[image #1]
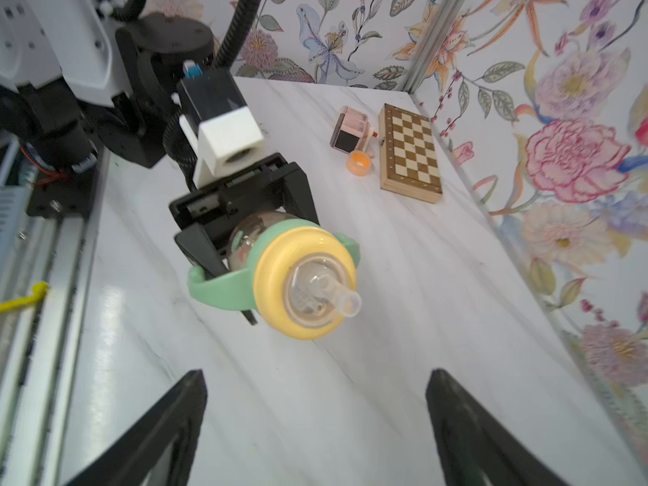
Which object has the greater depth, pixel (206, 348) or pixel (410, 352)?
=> pixel (410, 352)
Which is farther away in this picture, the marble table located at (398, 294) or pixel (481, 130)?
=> pixel (481, 130)
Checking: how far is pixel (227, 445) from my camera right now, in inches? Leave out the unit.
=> 11.7
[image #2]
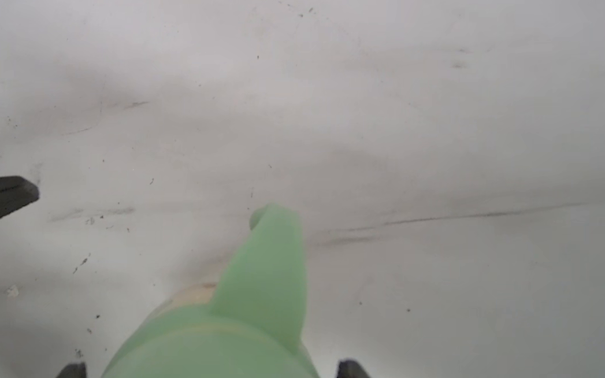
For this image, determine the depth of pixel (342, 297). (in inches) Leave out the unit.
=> 7.3
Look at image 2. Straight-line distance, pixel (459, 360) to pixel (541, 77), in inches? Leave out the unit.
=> 4.9
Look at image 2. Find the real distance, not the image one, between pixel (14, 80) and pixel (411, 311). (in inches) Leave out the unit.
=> 8.7
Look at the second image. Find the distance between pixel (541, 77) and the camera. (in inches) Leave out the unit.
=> 8.2
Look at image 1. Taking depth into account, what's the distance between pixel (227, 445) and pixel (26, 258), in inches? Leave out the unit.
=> 12.9
